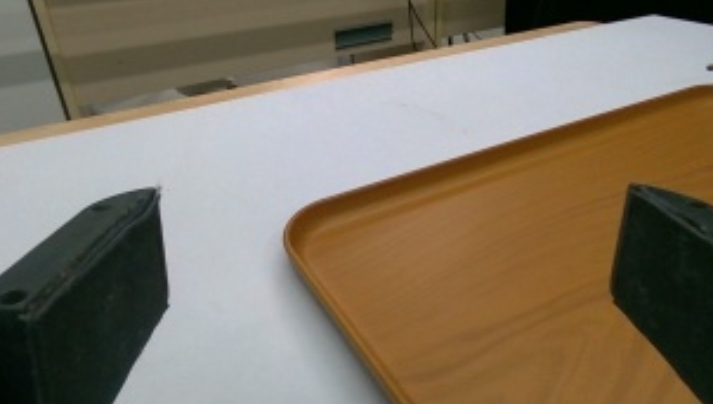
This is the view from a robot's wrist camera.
I need to know which is nearer the camera, the surface at (x=598, y=357) or the surface at (x=109, y=128). the surface at (x=598, y=357)
between the surface at (x=504, y=128) and the surface at (x=447, y=242) which is further from camera the surface at (x=504, y=128)
Give me the depth of the surface at (x=258, y=60). (Unit: inches) 57.7 inches
